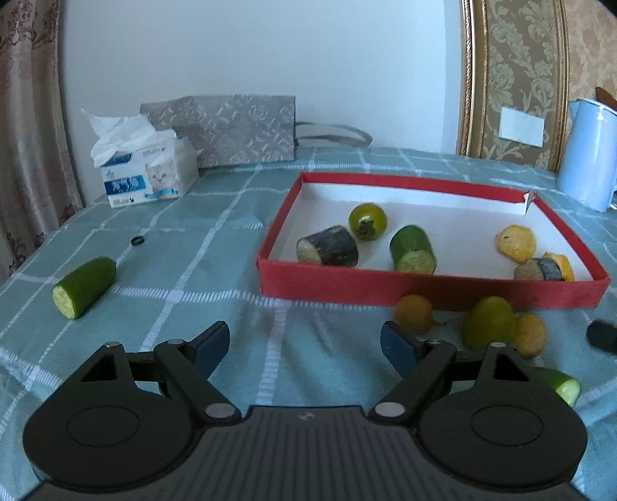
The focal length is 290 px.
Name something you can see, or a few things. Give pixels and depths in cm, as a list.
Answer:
- red tray [424,287]: 17.8 cm
- cucumber chunk [412,249]: 19.9 cm
- smooth green round fruit [489,322]: 14.5 cm
- bench [216,270]: 23.7 cm

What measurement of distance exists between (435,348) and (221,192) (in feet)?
1.188

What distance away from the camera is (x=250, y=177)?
43.3cm

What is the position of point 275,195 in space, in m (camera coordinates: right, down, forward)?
(-0.040, -0.079, 0.368)

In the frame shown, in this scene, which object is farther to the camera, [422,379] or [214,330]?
[214,330]

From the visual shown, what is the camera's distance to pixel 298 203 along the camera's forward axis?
0.318 m

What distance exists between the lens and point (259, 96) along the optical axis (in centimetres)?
42.9

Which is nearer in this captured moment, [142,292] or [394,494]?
[394,494]

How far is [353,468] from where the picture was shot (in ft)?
0.141

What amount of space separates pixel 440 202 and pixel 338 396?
279 millimetres

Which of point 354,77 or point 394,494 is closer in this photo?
point 394,494

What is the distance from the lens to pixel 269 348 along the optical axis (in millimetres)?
170

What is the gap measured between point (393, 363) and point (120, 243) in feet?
0.998

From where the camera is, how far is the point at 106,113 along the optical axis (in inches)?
27.34

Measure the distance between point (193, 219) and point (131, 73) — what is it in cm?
73.1

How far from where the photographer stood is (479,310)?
0.153m

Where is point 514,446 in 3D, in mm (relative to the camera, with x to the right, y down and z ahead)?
(44, 40, 39)

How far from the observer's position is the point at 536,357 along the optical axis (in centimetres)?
14.4
